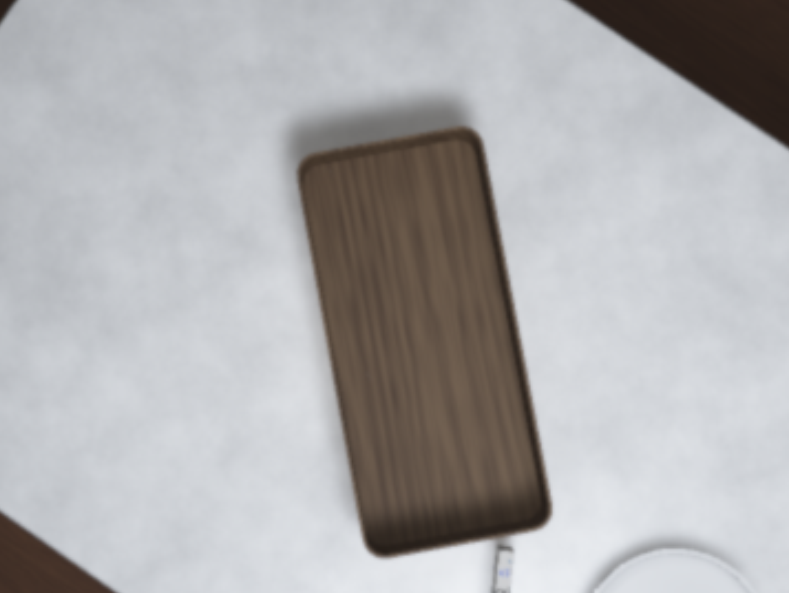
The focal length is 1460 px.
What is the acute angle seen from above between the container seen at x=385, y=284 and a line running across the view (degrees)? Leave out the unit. 80
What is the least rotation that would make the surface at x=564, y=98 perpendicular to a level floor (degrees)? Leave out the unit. 90
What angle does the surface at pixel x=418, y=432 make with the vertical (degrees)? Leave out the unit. 90
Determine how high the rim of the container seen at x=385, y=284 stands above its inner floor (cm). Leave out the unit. 5
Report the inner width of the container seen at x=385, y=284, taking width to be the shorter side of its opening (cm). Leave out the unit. 14
